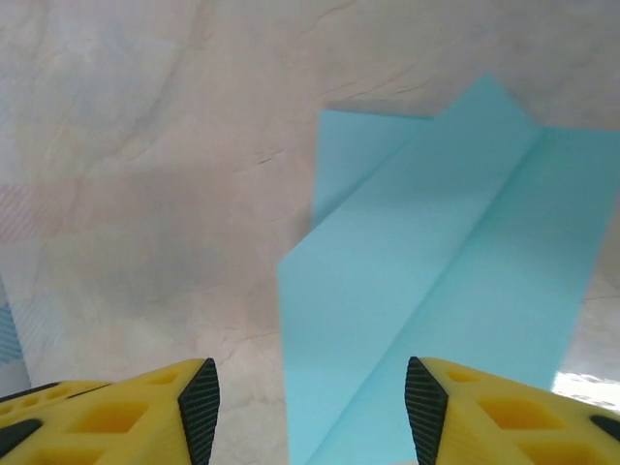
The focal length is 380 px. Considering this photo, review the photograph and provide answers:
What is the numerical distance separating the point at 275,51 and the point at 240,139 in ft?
0.140

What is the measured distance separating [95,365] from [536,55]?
411 mm

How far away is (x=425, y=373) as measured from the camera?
7.9 cm

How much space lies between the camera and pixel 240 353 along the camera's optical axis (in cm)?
21.8

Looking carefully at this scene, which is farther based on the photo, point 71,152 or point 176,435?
point 71,152

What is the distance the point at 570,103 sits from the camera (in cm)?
10.3

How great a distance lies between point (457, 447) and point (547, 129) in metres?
0.090

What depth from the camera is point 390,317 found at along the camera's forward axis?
0.498ft

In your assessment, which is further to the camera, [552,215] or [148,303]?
[148,303]

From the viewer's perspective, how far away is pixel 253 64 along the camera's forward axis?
167 mm

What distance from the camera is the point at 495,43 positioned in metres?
0.110

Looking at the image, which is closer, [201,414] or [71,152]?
[201,414]

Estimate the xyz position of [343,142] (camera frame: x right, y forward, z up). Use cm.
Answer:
(1.5, 14.8, 3.5)

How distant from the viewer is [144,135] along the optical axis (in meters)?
0.230

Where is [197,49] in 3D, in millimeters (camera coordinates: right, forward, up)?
(-53, 187, 91)

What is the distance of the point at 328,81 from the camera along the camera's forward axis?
0.480ft

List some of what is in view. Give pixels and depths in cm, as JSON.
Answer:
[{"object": "plane", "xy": [455, 291], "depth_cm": 13.3}]

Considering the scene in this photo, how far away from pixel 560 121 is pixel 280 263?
12.3cm
